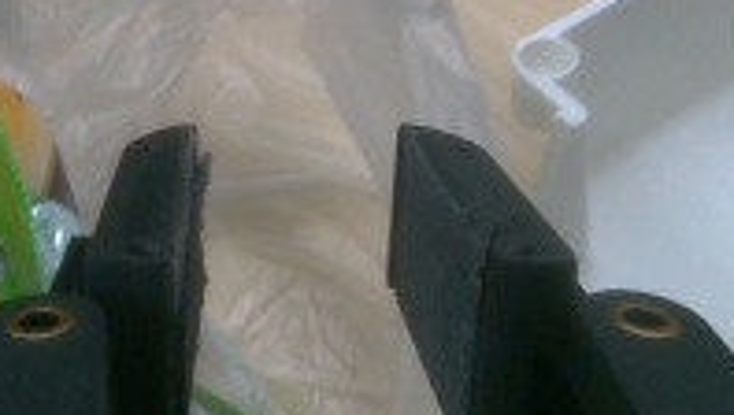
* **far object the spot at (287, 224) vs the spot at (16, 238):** The spot at (287, 224).
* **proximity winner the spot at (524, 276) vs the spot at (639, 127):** The spot at (524, 276).
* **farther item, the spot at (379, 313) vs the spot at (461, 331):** The spot at (379, 313).
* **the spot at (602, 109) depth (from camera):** 294 millimeters.
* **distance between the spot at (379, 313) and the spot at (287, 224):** 51 millimeters.
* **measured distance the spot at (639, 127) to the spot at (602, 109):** 29 millimeters.
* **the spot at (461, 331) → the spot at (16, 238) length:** 107 millimeters.
